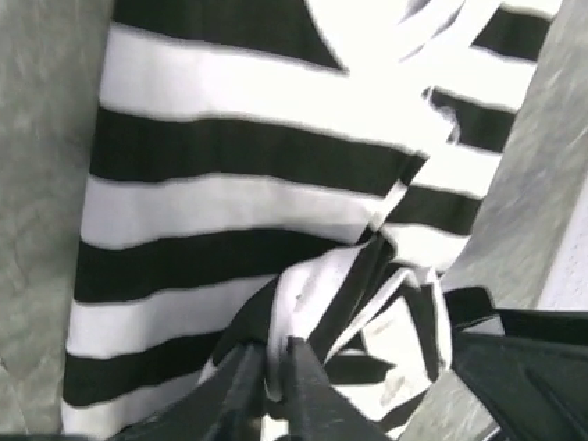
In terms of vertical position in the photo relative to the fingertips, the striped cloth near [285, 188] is further up.
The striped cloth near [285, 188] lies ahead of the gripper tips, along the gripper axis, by 0.058 metres.
